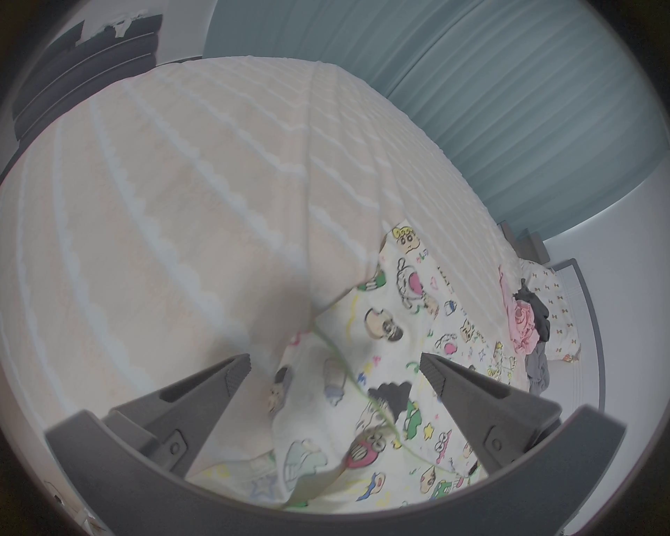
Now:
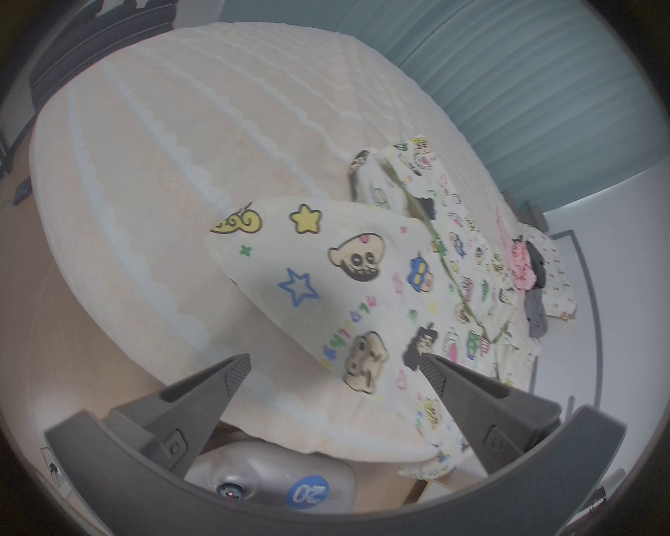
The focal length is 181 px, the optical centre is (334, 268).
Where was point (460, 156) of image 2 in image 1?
[459, 210]
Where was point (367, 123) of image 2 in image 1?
[321, 236]
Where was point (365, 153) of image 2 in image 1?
[291, 369]
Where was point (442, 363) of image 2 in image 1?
on the gripper
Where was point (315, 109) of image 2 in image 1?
[222, 247]
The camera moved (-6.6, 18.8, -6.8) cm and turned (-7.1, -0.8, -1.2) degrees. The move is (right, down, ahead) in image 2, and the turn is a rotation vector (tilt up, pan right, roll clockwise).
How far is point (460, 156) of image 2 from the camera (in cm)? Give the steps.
Match in image 1: (459, 210)
Lens distortion: too large to triangulate
Depth ~ 53.6 cm
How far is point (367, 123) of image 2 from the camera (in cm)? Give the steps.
Match in image 1: (321, 236)
Lens distortion: too large to triangulate
Depth ~ 25.2 cm
